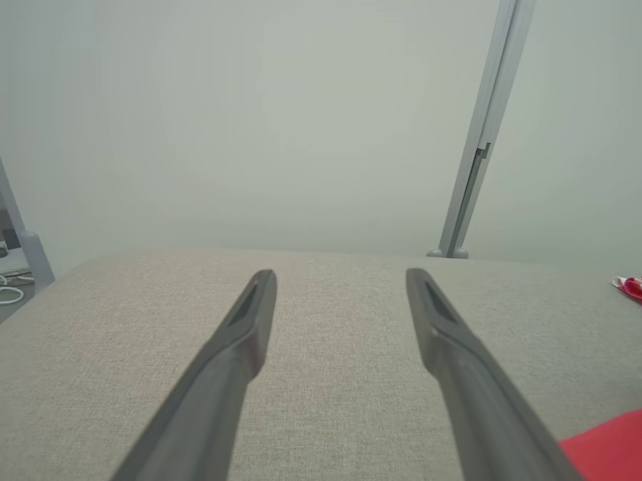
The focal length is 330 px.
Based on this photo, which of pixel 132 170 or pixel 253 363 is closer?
pixel 253 363

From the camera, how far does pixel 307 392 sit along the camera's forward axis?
0.267 metres

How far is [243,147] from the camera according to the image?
68.4 cm

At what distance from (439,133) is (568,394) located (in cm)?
53.0

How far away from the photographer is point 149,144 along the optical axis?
683 mm

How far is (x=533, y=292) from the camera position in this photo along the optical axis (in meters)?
0.407

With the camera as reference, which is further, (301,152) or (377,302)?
(301,152)

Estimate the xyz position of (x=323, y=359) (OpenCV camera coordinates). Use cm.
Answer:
(0.2, 10.6, 29.6)

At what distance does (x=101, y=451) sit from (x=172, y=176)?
1.913 ft

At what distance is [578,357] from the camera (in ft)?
0.993

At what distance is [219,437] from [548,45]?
2.598 ft

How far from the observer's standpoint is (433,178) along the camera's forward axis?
0.706m

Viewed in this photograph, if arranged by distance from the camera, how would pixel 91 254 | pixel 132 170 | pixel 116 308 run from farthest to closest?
pixel 91 254
pixel 132 170
pixel 116 308

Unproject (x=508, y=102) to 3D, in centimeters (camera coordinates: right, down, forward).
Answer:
(37.6, -27.7, 62.6)

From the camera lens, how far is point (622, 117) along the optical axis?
625mm

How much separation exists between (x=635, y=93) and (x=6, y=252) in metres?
1.905

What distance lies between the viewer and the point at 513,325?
34.1 centimetres

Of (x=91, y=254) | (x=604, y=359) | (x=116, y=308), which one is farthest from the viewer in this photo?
(x=91, y=254)

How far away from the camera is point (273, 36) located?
23.05 inches

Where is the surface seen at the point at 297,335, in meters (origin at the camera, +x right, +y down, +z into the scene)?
(-0.022, 0.092, 0.325)

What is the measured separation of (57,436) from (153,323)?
11.8 centimetres

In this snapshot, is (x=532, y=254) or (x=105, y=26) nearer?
(x=105, y=26)

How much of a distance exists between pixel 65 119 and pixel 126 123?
4.61 inches
